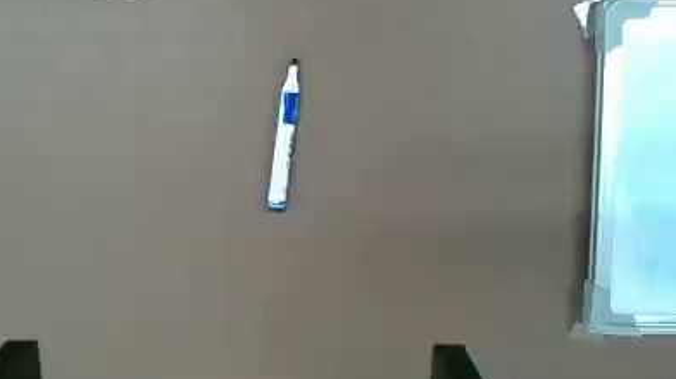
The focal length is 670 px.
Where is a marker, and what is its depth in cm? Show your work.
Pixel: (283, 136)
Edge pixels: (275, 211), (295, 59)
Size in the image = sqrt((295 - 275)^2 + (211 - 59)^2) = 153 px
Physical size ≈ 13.6 cm
Distance = focal length * physical size / size in the image = 670 * 13.6 / 153 = 59.6 cm
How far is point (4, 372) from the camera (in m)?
0.122
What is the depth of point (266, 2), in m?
0.595
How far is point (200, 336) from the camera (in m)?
0.619
